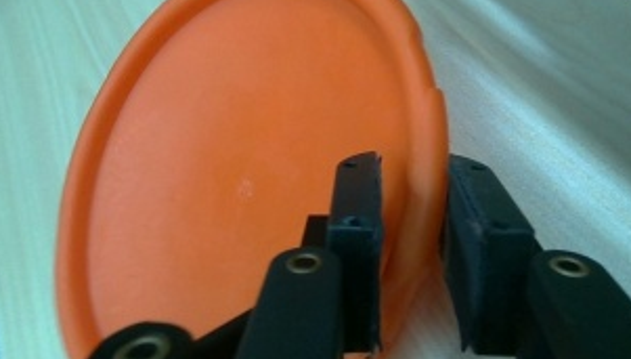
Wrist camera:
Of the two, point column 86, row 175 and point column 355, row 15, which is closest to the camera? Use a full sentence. The nearer to the camera, of point column 86, row 175 and point column 355, row 15, is point column 355, row 15.
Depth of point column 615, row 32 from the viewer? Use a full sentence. Point column 615, row 32 lies at roughly 11.9 cm from the camera.
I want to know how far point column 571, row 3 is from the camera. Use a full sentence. In camera coordinates, point column 571, row 3 has a depth of 12.7 cm.
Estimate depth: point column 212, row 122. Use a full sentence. The camera sees point column 212, row 122 at a depth of 16.6 cm.
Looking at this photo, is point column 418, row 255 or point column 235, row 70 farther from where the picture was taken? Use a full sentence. From the camera's viewpoint, the farther of point column 418, row 255 and point column 235, row 70 is point column 235, row 70.
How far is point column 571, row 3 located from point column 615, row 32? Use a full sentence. Point column 571, row 3 and point column 615, row 32 sit about 1.6 cm from each other.
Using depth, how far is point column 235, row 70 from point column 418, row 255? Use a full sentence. The estimated distance from point column 418, row 255 to point column 235, row 70 is 10.7 cm.
